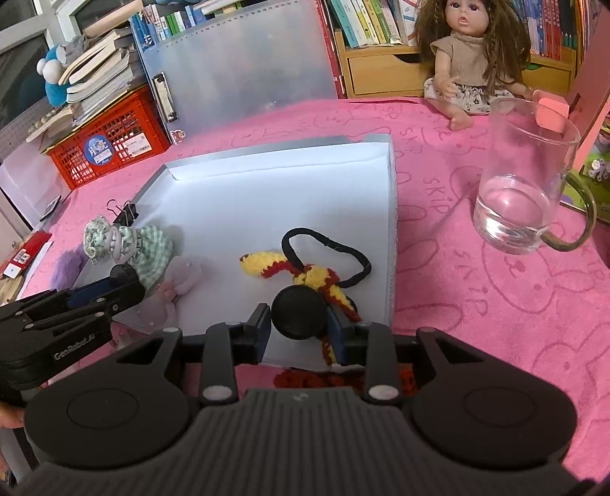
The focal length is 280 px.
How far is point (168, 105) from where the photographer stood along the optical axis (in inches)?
17.34

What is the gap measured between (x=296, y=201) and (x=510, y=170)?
19.1cm

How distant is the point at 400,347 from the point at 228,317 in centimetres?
14.3

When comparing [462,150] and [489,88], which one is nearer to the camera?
[462,150]

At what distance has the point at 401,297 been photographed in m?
0.18

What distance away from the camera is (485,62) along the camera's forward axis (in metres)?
0.29

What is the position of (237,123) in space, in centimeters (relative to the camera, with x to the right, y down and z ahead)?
(-11.5, -21.7, 47.2)

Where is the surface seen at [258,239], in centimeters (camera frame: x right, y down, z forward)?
(-3.7, -0.3, 24.8)

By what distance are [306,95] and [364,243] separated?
343 millimetres

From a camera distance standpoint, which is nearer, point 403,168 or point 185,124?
point 403,168

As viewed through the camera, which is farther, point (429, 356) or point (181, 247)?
point (181, 247)

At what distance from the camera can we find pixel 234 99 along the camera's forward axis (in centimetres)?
46.0

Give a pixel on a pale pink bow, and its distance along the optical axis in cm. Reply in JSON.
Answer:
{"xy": [179, 279], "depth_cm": 22.9}

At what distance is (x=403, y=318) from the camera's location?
171mm

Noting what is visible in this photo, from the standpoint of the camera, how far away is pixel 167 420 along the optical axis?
4.4 centimetres

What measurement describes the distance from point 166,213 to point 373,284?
258 millimetres

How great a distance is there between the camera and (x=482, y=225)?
19.3 centimetres

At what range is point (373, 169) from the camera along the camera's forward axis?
0.28 metres

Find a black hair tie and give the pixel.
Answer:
(291, 253)
